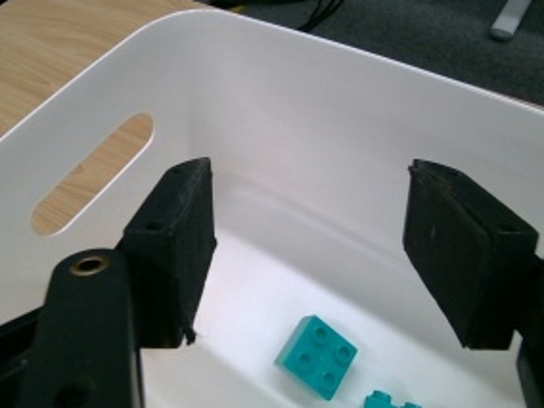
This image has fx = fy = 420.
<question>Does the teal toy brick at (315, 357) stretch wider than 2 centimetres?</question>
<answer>yep</answer>
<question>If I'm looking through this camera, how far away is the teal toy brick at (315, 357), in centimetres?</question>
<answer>The range from the camera to the teal toy brick at (315, 357) is 22.5 centimetres.</answer>
